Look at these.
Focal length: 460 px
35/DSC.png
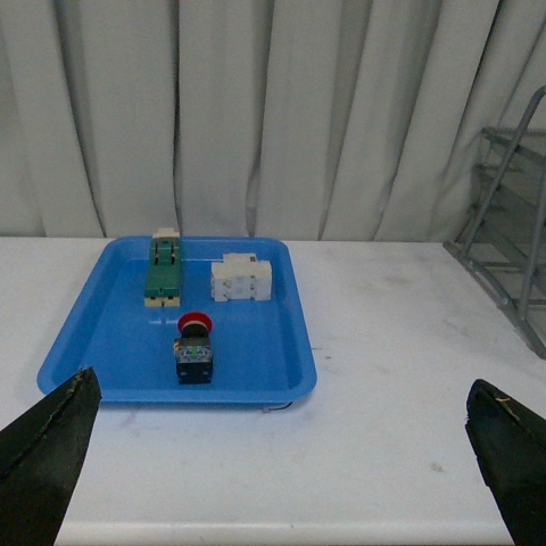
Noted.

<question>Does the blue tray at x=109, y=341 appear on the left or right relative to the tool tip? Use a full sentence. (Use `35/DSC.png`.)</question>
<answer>Horizontally, the blue tray at x=109, y=341 is offset from the gripper to the left.</answer>
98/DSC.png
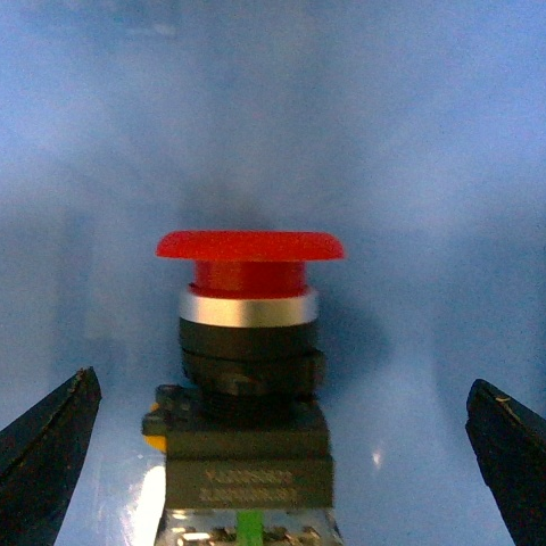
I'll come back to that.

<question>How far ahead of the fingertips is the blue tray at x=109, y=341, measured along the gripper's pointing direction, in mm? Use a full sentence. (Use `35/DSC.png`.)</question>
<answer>For the fingertips to be even with the blue tray at x=109, y=341, the arm must advance 337 mm.</answer>
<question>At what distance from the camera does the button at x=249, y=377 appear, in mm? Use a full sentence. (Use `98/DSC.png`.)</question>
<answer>The distance from the camera to the button at x=249, y=377 is 91 mm.</answer>
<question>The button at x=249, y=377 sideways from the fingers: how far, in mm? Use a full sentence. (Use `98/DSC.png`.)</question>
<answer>Lining my fingers up with the button at x=249, y=377 takes a sideways move of 6 mm left.</answer>
